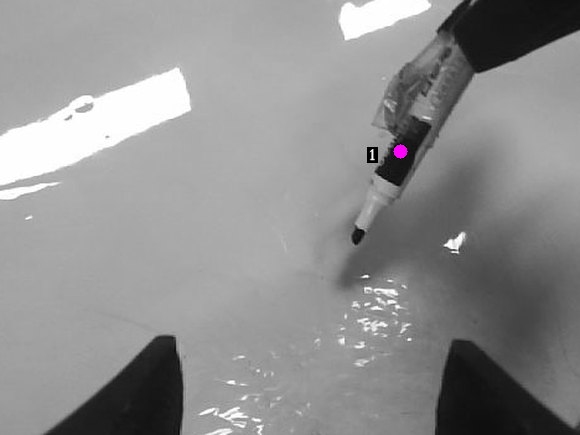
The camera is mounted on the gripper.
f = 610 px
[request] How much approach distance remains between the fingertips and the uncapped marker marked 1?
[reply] 13.7 cm
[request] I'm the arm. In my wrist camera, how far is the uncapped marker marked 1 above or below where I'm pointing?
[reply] 0.7 cm up
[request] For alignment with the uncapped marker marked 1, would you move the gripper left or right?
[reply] right
